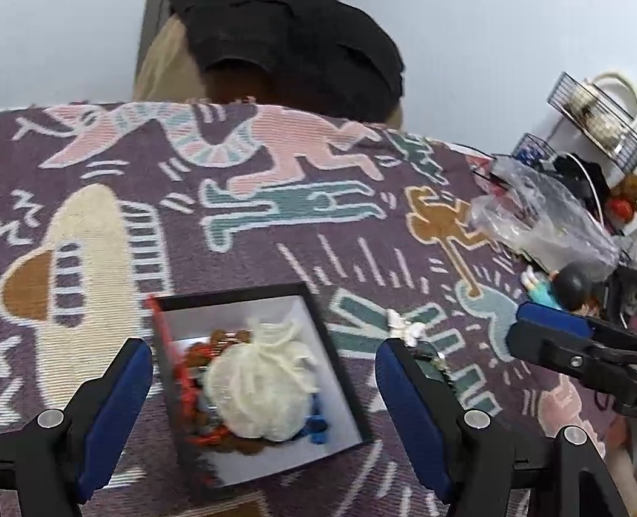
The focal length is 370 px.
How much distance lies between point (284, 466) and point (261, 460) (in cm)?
1.6

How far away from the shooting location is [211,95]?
57.2cm

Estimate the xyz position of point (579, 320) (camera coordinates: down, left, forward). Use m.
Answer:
(0.043, -0.180, 0.208)

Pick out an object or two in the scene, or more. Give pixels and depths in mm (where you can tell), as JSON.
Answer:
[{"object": "black jewelry box", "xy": [236, 296], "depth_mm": 230}, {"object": "cream cloth pouch", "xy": [265, 390], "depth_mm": 216}, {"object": "wire basket", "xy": [605, 120]}, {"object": "black garment", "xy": [289, 41], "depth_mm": 594}, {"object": "small doll", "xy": [562, 290], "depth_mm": 416}]

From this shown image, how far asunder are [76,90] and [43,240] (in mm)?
1530

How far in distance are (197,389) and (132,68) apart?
1.656m

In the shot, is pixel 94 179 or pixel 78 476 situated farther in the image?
pixel 94 179

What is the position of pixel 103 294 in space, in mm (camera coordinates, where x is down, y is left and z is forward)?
(28, 158, 244)

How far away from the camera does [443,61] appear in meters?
1.120

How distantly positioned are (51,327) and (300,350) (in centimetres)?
17.5

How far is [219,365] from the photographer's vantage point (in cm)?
21.1

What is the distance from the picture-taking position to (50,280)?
0.751 feet

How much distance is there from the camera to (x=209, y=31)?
50.0 centimetres

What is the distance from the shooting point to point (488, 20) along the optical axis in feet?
3.052

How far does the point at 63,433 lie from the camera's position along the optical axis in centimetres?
6.2

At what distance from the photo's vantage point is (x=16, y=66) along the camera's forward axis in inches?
40.53

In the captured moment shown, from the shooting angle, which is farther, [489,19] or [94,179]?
[489,19]

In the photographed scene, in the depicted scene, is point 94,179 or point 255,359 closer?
point 255,359
